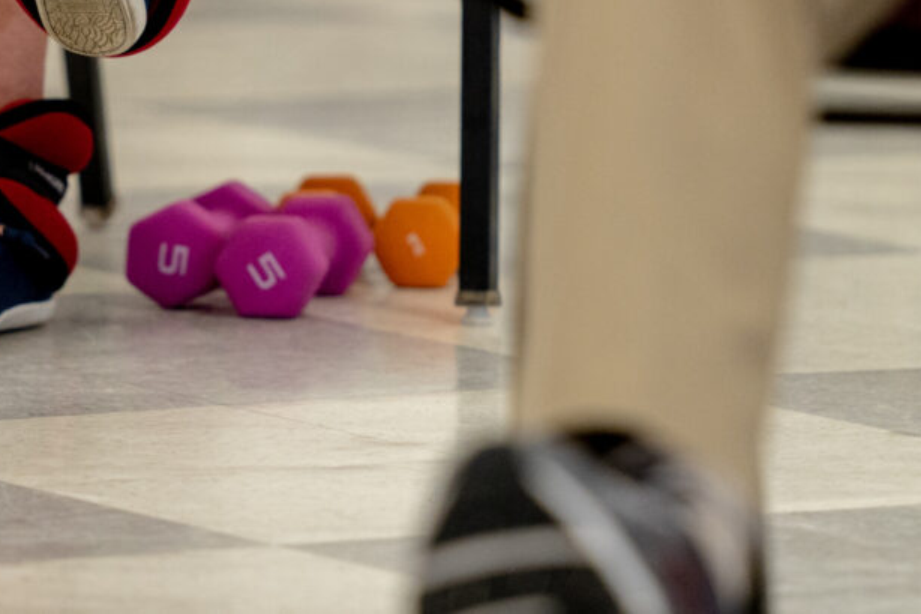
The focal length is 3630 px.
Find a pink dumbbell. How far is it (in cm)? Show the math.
Pixel: (293, 254)
Edges: (225, 290), (362, 219)
Span in pixels = √((362 − 225)² + (290 − 219)²) = 154 px
True span ≈ 11.8 cm
Distance = focal length × true span / span in pixels = 3630 × 11.8 / 154 = 278.1 cm
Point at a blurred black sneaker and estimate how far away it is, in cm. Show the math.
Pixel: (591, 535)
Edges: (438, 529), (758, 541)
Span in pixels = √((758 − 438)² + (541 − 529)²) = 320 px
True span ≈ 15.0 cm
Distance = focal length × true span / span in pixels = 3630 × 15.0 / 320 = 170.2 cm
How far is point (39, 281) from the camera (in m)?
2.711
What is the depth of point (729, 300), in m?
1.739
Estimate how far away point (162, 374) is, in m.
2.604
